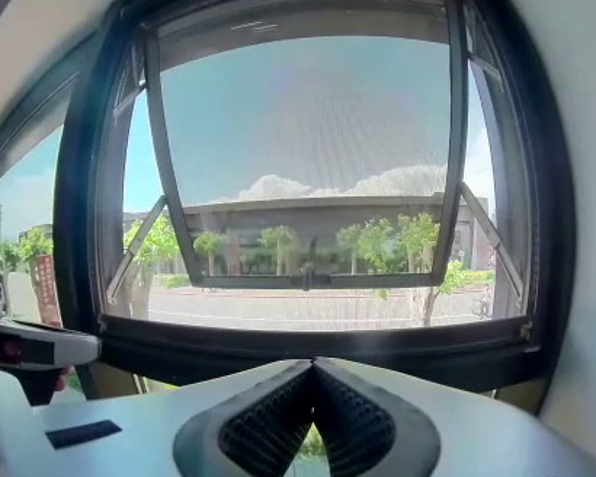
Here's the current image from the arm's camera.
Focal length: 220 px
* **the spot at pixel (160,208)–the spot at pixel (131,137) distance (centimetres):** 20.3
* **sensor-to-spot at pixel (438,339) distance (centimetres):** 29.1
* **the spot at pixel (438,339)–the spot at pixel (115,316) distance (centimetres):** 62.4
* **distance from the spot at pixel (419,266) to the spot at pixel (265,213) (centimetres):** 47.6
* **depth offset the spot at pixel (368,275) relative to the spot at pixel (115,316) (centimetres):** 24.3
